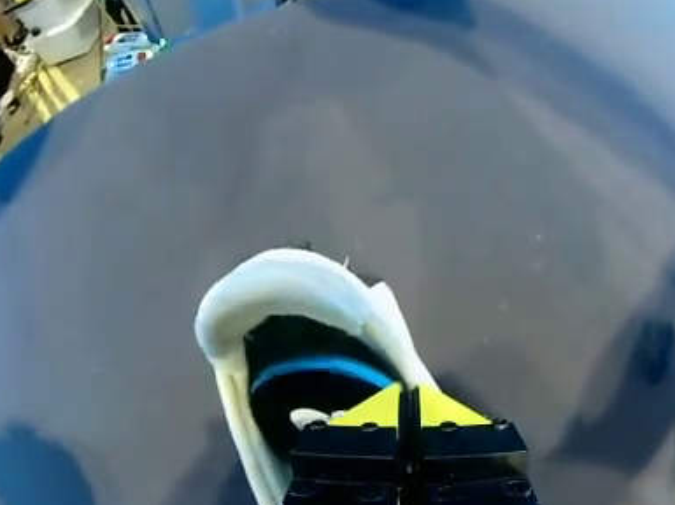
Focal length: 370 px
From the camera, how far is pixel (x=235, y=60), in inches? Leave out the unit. 10.4
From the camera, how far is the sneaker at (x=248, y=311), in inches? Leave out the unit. 3.8
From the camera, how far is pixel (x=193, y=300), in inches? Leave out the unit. 8.4
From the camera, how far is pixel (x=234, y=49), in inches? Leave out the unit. 10.5
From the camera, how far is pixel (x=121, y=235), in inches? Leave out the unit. 8.9
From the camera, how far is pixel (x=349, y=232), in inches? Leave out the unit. 8.7
